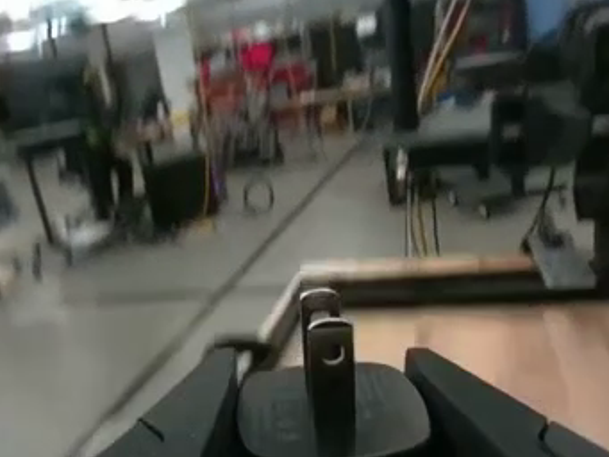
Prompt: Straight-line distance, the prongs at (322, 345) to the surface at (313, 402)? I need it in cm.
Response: 0.9

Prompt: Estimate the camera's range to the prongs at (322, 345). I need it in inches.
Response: 3.4

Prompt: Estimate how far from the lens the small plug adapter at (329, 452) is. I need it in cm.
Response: 7.5

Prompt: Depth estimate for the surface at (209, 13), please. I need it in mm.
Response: 4838

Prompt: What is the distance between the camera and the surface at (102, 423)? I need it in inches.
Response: 79.5

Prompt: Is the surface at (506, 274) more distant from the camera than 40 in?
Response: nope

